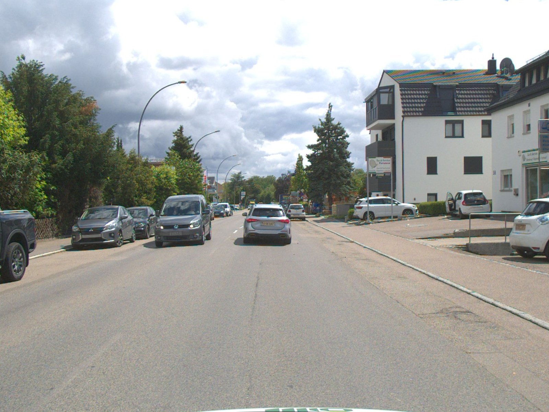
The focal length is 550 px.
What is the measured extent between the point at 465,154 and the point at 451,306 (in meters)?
38.5

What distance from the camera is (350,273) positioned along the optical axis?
1223 cm

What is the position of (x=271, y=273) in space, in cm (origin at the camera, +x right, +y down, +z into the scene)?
(-6, 142, 1217)

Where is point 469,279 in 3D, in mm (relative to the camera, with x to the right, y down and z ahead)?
(3865, 1387, 10933)

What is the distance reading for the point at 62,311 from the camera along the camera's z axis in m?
8.01

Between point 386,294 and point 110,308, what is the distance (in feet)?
14.7

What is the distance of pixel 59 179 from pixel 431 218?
21036mm

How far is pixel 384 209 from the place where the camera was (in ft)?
122

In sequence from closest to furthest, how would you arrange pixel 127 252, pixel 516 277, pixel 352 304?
1. pixel 352 304
2. pixel 516 277
3. pixel 127 252

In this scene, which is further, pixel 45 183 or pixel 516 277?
pixel 45 183

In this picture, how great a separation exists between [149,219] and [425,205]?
20150 mm

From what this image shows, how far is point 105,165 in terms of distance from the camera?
26.4m

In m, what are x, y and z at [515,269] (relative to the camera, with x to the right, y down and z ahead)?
(5.18, 1.29, 11.84)

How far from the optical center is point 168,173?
48919 mm

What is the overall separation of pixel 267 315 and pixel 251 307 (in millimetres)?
611

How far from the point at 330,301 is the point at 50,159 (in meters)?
18.8

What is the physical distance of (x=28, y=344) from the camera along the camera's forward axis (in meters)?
6.13

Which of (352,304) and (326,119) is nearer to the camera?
(352,304)

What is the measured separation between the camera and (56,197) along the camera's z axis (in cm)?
2401

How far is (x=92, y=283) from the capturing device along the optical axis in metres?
10.8

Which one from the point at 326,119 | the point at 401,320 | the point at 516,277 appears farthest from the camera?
the point at 326,119

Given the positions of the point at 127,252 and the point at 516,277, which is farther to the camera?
the point at 127,252

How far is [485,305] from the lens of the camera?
27.8 feet
